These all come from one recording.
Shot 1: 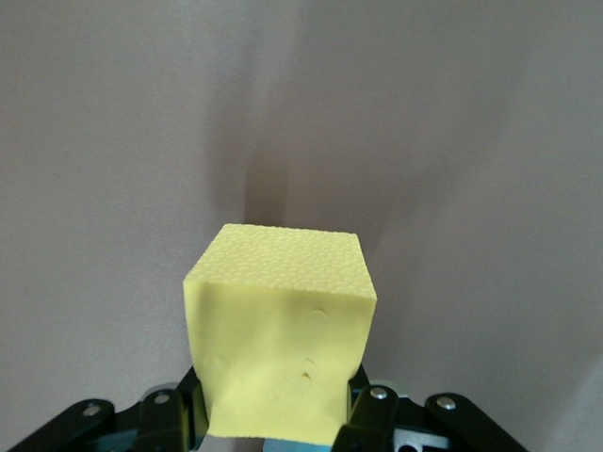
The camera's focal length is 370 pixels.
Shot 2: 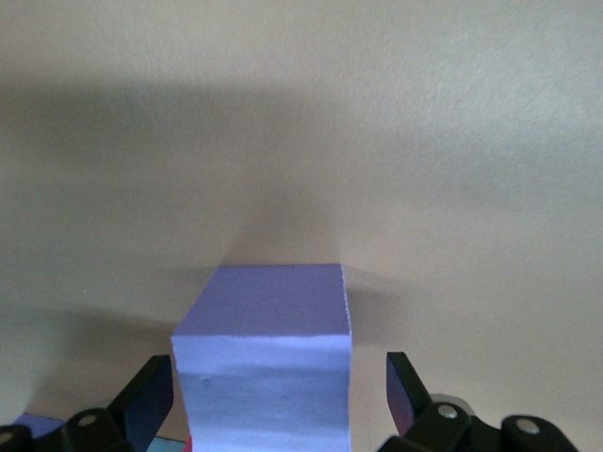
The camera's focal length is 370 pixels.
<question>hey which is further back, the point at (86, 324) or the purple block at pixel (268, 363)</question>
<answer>point at (86, 324)</answer>
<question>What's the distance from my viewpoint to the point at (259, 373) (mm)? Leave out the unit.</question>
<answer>118</answer>
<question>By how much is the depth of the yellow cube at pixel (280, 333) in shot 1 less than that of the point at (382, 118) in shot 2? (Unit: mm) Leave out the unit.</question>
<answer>34</answer>
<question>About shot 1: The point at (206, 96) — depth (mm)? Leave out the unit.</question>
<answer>170</answer>
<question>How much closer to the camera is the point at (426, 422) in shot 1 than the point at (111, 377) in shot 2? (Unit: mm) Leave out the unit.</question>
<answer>90</answer>
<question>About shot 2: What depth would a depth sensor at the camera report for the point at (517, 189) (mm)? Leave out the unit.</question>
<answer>157</answer>
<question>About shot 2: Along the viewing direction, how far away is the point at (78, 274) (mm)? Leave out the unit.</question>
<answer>180</answer>
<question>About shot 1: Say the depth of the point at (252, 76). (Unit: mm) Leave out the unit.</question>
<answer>168</answer>
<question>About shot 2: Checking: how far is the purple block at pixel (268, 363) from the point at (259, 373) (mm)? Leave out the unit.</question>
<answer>5</answer>
